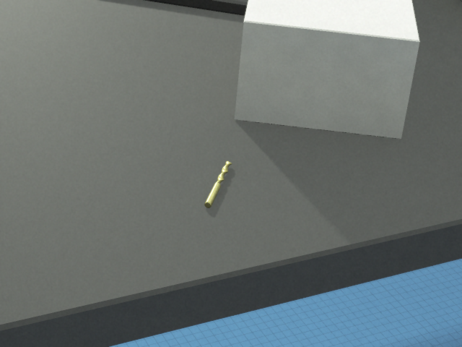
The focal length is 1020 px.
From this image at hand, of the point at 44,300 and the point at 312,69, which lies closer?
the point at 44,300

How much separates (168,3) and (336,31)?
246 millimetres

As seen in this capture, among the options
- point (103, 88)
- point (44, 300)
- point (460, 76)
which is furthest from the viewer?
point (460, 76)

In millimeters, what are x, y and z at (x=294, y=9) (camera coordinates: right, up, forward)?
(41, 108, 669)

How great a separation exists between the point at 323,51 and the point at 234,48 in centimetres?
14.6

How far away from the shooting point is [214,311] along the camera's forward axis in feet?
1.760

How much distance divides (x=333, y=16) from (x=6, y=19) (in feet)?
0.907

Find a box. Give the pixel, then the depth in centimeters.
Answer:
(328, 64), 65.4 centimeters

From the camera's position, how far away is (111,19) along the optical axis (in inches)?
32.06

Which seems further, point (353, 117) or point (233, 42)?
point (233, 42)

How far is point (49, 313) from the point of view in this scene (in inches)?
19.23

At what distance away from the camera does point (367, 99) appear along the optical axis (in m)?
0.663

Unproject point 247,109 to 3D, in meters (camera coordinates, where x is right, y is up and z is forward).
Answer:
(0.011, 0.042, 0.674)

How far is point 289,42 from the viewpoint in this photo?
0.648 m

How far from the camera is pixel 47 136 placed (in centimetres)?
63.8

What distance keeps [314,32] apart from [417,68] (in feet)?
0.539

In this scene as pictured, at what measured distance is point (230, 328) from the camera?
1988 millimetres

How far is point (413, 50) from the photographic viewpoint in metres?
0.644
